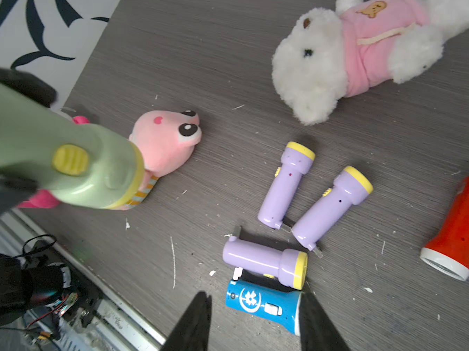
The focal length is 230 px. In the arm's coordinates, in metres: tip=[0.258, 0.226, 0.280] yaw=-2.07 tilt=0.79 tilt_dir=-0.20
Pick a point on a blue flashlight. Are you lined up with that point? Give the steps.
Blue flashlight: pixel (262, 301)
Spot straight below the gripper: (312, 258)
Error right in the picture ≈ -0.065 m
Error up in the picture ≈ -0.049 m
Picture right, in the arm's axes = (cos(yaw), sin(yaw)) = (cos(-2.07), sin(-2.07)) = (-0.479, -0.878)
Picture up, in the arm's axes = (-sin(yaw), cos(yaw)) = (0.878, -0.479)
Move = error right × picture right + error up × picture up = -0.065 × (-0.479, -0.878) + (-0.049) × (0.878, -0.479) = (-0.012, 0.081) m
Goal = tip + move = (0.258, 0.226) + (-0.012, 0.081) = (0.246, 0.307) m
Length of the move = √((-0.012)² + 0.081²) = 0.082 m
Lined up (within 0.02 m)? 0.082 ≥ 0.02, so no
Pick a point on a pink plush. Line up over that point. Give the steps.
Pink plush: pixel (165, 138)
Spot straight below the gripper: (312, 258)
Error right in the picture ≈ -0.203 m
Error up in the picture ≈ 0.161 m
Picture right, in the arm's axes = (cos(yaw), sin(yaw)) = (cos(-2.07), sin(-2.07)) = (-0.479, -0.878)
Picture up, in the arm's axes = (-sin(yaw), cos(yaw)) = (0.878, -0.479)
Move = error right × picture right + error up × picture up = -0.203 × (-0.479, -0.878) + 0.161 × (0.878, -0.479) = (0.239, 0.101) m
Goal = tip + move = (0.258, 0.226) + (0.239, 0.101) = (0.497, 0.327) m
Length of the move = √(0.239² + 0.101²) = 0.259 m
Lined up already (within 0.02 m)? 0.259 ≥ 0.02, so no
